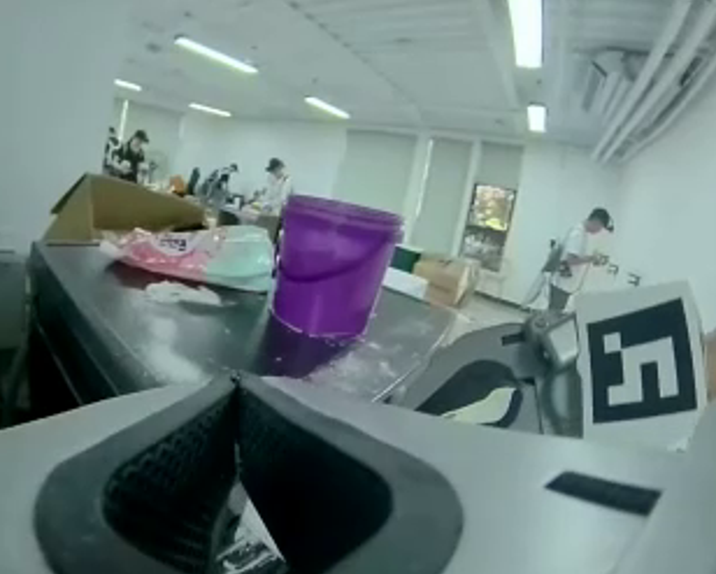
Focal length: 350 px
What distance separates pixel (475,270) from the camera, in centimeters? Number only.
545
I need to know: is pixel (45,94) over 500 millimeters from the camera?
yes
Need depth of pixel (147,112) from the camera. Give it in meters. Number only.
4.32
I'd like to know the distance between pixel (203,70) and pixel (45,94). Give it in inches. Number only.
154
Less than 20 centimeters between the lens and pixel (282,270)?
no
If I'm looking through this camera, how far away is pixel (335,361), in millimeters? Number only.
408
